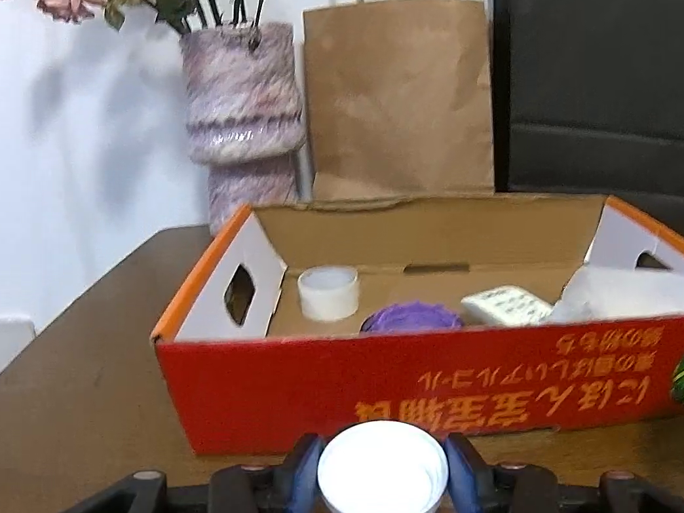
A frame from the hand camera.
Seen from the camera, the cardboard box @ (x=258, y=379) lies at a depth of 20.6 centimeters.
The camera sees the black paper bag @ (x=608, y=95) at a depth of 42.1 centimeters.
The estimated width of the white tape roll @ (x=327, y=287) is 4.2 centimeters.
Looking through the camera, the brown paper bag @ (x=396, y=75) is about 46.8 centimeters away.
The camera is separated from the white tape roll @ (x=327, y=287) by 36.2 centimeters.
